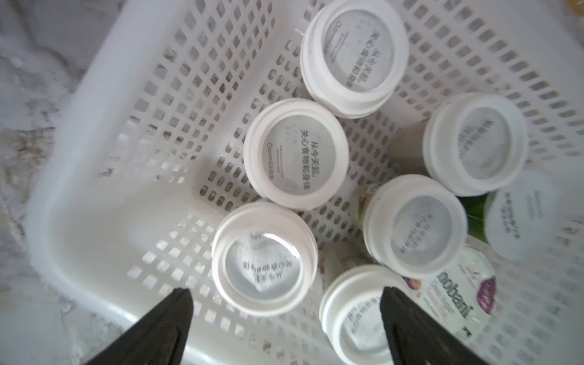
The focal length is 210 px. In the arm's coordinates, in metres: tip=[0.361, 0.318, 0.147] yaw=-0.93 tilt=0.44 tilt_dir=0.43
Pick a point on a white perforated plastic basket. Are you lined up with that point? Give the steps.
White perforated plastic basket: pixel (63, 165)
Spot straight below the gripper: (283, 263)
Gap right in the picture ≈ -0.106 m
Gap up in the picture ≈ 0.058 m
Picture right, in the arm's axes = (cos(yaw), sin(yaw)) = (cos(-0.93), sin(-0.93)) = (0.598, -0.802)
Picture up, in the arm's axes = (-sin(yaw), cos(yaw)) = (0.802, 0.598)
Move = gap right · picture right + gap up · picture up = -0.106 · (0.598, -0.802) + 0.058 · (0.802, 0.598) = (-0.017, 0.120) m
Goal = tip + move = (0.361, 0.318) + (-0.017, 0.120) = (0.344, 0.438) m
Distance to move = √((-0.017)² + 0.120²) = 0.121 m
Lined up (within 0.02 m)? 0.121 ≥ 0.02, so no
